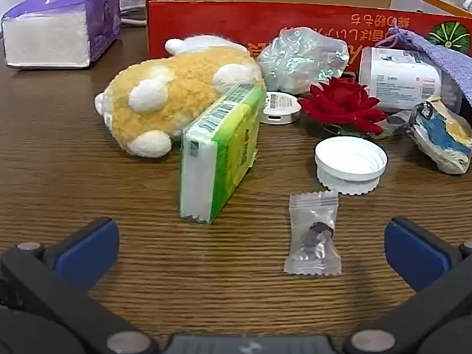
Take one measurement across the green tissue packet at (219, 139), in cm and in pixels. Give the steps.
Real span ≈ 6.6 cm
Edge pixels: (207, 223), (227, 92)
Span in the image = √((227 - 207)² + (223 - 92)²) = 133 px
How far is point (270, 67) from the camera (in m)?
0.32
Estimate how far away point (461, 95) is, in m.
0.29
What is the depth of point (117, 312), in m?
0.15
